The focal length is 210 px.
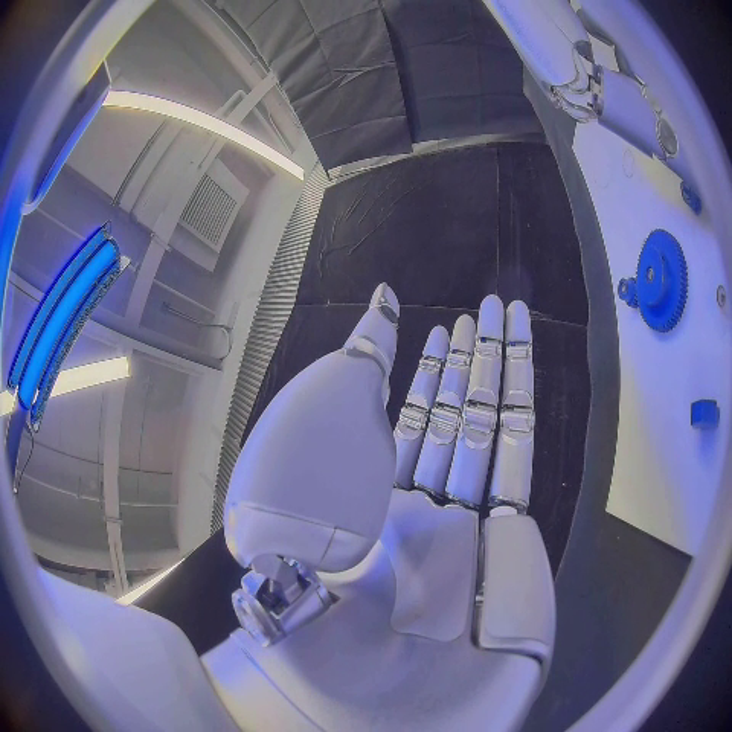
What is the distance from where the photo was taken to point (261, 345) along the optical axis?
124.0 cm

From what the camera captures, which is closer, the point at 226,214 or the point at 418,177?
the point at 418,177

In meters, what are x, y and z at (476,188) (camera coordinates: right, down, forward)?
(0.464, -0.628, 0.693)

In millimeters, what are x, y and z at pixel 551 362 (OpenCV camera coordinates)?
(555, -18, 487)

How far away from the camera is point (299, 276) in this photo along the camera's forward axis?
1.172m

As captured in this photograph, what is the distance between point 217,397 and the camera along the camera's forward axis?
1.430 meters

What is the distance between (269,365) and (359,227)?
0.774 meters

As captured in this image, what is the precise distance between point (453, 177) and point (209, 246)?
85.17 inches

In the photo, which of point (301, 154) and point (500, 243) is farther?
point (301, 154)

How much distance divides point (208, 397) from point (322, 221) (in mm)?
1443

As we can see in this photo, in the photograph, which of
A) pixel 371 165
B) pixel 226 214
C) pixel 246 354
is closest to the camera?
pixel 371 165

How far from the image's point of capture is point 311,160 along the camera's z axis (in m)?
1.507

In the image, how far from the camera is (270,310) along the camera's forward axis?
127.6 cm

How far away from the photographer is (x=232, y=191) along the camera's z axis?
5.215ft

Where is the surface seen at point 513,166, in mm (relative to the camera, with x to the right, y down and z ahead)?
(640, -722, 616)

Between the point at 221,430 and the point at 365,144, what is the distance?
1.844 meters

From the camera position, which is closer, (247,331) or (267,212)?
(247,331)

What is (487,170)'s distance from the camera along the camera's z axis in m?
0.682

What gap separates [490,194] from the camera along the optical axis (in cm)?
65.6

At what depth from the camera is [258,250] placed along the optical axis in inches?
62.69

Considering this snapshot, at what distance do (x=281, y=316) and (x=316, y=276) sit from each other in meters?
0.312

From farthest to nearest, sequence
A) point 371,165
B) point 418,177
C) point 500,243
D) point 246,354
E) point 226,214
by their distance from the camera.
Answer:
point 226,214 > point 246,354 > point 371,165 > point 418,177 > point 500,243

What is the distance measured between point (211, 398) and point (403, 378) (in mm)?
1624
